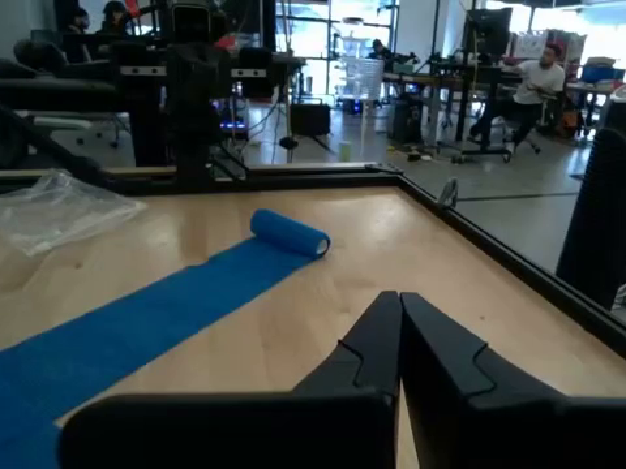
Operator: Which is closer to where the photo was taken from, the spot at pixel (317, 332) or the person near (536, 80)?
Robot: The spot at pixel (317, 332).
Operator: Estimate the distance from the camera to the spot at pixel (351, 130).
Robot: 198.3 in.
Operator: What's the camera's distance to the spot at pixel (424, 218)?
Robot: 25.2 in.
